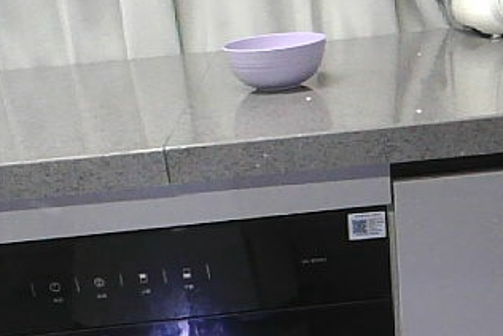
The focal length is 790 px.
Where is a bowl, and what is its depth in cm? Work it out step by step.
Location: (276, 61)
Opposite edges: (230, 61), (320, 61)
Size in pixels = 320 - 230 = 90 px
True size ≈ 11.2 cm
Depth = focal length * true size / size in pixels = 790 * 11.2 / 90 = 98.3 cm
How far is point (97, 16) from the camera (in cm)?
136.6
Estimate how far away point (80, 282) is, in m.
0.860
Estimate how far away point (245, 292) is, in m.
0.872
